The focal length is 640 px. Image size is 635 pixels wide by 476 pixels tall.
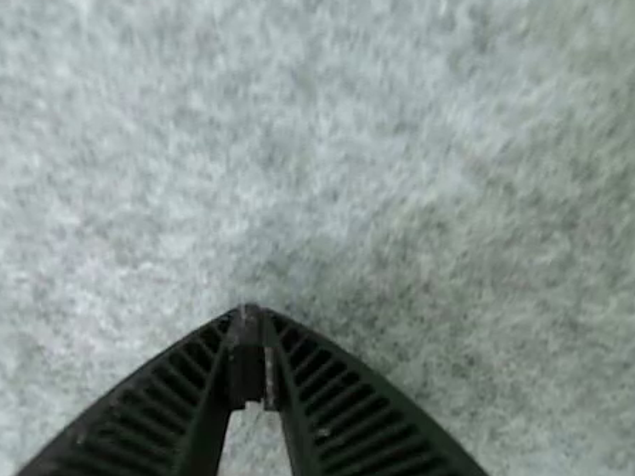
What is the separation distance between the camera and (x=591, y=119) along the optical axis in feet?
0.36

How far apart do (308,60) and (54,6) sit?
0.130 feet

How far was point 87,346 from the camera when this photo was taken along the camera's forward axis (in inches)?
4.57

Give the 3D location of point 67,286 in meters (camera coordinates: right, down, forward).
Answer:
(-0.044, 0.009, 0.112)

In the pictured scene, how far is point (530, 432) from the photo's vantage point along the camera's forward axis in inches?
5.11

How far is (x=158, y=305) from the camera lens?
0.375ft

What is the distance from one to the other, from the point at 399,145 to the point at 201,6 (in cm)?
3.9

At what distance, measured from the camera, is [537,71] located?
10.6 centimetres

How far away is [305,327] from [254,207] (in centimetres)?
2.2

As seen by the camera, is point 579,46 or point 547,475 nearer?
point 579,46

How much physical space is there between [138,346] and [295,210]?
1.51 inches

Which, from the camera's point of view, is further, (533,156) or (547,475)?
(547,475)

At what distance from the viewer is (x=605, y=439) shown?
0.13m

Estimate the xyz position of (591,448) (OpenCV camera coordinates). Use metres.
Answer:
(0.054, 0.041, 0.132)

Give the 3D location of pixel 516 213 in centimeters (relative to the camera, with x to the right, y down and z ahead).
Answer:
(3.4, -0.4, 11.4)

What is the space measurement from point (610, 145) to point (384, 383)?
5.6cm

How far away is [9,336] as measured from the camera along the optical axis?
0.11 metres

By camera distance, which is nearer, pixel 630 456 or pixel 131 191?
pixel 131 191

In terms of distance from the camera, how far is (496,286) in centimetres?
11.9

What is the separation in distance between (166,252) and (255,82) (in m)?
0.03

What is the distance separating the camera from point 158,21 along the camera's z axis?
0.10 meters
